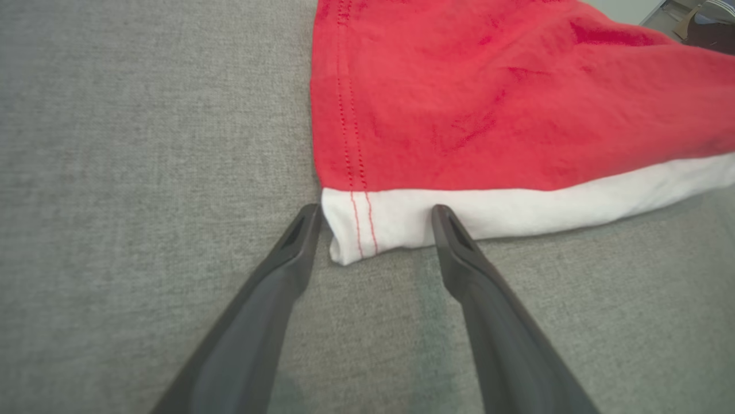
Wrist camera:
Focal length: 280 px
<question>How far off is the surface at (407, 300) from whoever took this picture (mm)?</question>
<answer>Approximately 95 millimeters</answer>
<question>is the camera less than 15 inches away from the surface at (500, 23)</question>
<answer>Yes</answer>
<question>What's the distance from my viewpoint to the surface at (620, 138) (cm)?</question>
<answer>Approximately 13.9 centimeters</answer>
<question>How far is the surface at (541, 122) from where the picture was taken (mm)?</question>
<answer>Approximately 135 millimeters</answer>
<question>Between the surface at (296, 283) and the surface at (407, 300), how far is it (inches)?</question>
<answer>Approximately 1.5 inches</answer>
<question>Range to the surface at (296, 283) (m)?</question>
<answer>Approximately 0.080 meters</answer>
